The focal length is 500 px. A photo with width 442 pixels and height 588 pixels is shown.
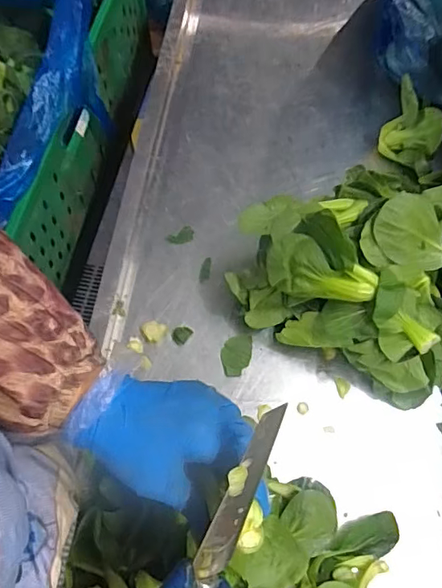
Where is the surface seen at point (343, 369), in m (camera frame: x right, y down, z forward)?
(0.125, 0.078, 0.496)

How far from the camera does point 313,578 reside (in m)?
0.389

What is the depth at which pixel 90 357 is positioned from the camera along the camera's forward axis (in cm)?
32.0

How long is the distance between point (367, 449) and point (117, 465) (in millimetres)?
273

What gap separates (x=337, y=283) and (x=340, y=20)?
1.466ft

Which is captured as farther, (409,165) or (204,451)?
(409,165)

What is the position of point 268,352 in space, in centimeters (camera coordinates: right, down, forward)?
(4.9, 6.0, 50.0)

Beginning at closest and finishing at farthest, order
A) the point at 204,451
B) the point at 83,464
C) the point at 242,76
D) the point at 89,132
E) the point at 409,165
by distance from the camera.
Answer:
1. the point at 204,451
2. the point at 83,464
3. the point at 409,165
4. the point at 242,76
5. the point at 89,132

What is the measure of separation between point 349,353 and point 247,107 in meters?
0.351

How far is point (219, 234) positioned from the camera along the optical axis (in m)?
0.557

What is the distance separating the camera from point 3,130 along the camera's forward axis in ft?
2.397

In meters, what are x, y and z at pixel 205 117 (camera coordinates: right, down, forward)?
(-0.019, -0.211, 0.630)

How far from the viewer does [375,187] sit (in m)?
0.521

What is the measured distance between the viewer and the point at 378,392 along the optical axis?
47.7cm

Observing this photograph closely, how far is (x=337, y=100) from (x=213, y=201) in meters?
0.217

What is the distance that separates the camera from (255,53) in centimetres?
68.5

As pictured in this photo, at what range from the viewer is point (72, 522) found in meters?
0.362

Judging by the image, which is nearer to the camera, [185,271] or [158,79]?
[185,271]

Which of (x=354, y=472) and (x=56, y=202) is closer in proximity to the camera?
(x=354, y=472)

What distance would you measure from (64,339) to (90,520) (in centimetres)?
16.5

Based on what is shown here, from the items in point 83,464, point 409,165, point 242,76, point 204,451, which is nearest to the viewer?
point 204,451

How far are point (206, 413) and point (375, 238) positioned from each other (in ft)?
0.802

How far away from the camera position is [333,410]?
0.482m
